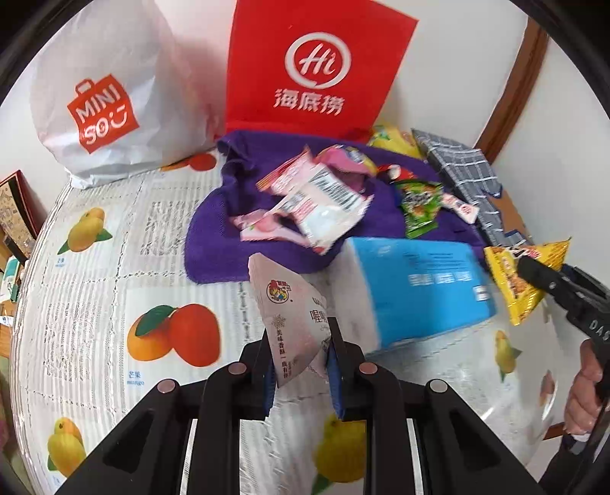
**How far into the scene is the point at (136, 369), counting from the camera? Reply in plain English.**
Maybe 5.4in.

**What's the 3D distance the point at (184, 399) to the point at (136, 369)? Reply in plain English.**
Roughly 4.7in in a straight line.

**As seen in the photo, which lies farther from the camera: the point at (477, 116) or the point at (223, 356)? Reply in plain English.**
Farther: the point at (477, 116)

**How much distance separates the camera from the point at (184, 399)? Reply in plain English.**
Around 2.5in.

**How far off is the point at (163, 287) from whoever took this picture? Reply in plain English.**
7.1in, roughly.

